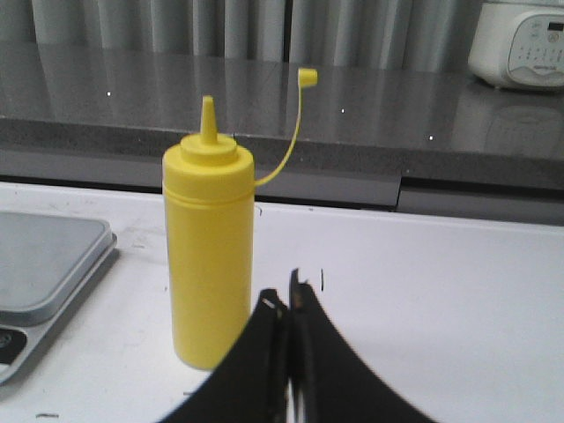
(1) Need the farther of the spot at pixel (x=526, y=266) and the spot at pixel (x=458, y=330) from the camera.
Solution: The spot at pixel (x=526, y=266) is further.
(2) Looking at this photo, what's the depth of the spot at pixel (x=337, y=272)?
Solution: Around 46.5cm.
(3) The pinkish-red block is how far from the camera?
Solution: I don't see the pinkish-red block anywhere in the frame.
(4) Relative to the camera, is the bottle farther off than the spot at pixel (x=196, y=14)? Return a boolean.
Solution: false
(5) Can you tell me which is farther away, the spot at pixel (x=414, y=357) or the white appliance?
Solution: The white appliance is deeper.
